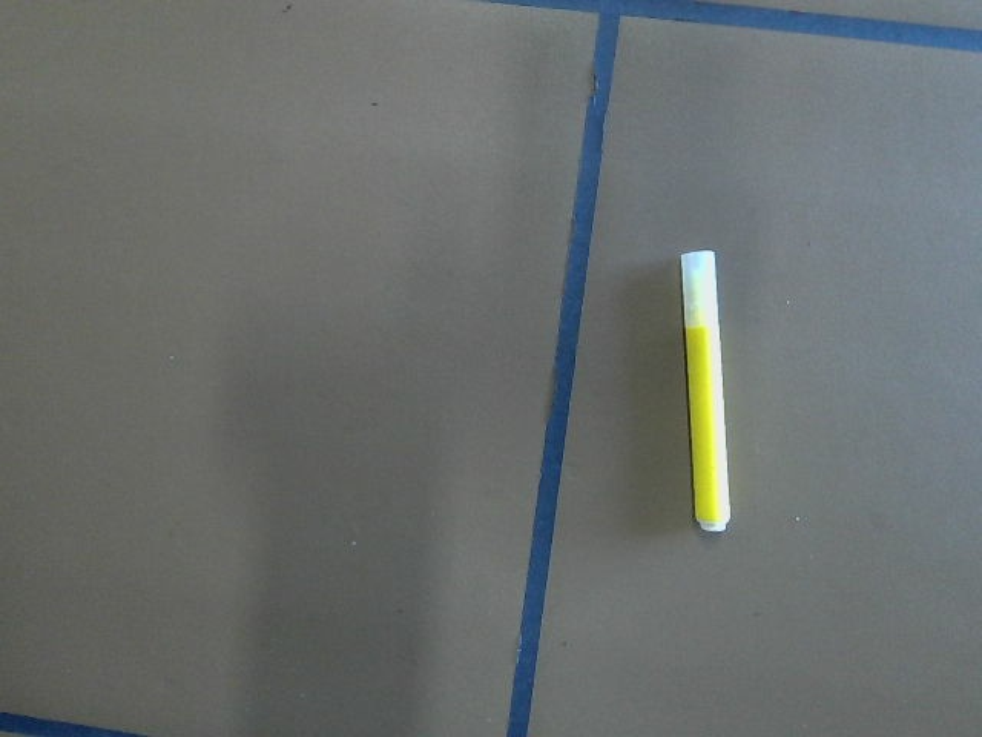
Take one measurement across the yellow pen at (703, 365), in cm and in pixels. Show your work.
True size ≈ 13.2 cm
Edges: (697, 252), (713, 531)
Size in pixels = √((713 - 697)² + (531 - 252)²) = 279 px
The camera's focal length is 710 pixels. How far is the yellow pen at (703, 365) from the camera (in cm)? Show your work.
Depth = focal length · true size / size in pixels = 710 · 13.2 / 279 = 33.6 cm
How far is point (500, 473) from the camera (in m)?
0.351
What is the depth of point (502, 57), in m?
0.347
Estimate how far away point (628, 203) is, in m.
0.345
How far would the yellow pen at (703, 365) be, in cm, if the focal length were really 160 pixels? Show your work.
Depth = focal length · true size / size in pixels = 160 · 13.2 / 279 = 7.6 cm
